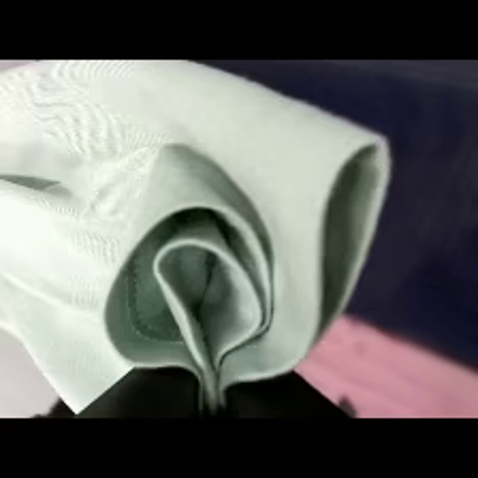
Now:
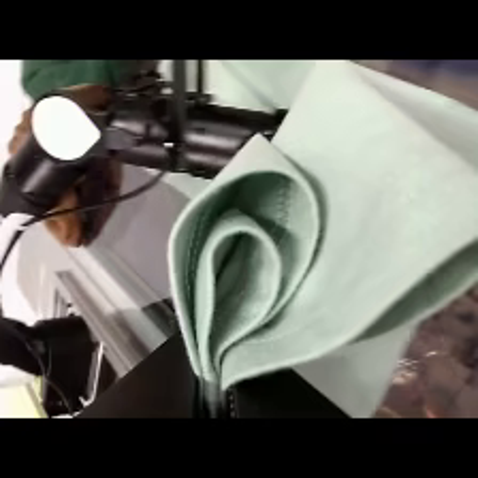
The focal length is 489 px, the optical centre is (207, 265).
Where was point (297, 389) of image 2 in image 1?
on the gripper
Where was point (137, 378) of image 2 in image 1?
on the gripper
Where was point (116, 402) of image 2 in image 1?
on the gripper
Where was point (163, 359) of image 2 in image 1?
on the gripper
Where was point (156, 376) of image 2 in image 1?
on the gripper
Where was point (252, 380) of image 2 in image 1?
on the gripper
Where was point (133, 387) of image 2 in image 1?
on the gripper
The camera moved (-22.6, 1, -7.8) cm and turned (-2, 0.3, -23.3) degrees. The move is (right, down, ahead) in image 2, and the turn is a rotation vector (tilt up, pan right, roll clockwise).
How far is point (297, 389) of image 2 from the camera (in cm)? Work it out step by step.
In image 1: it moves with the camera, so can't triangulate
Estimated depth: about 13.3 cm
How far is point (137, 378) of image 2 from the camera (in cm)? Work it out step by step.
In image 1: it moves with the camera, so can't triangulate
Estimated depth: about 13.9 cm
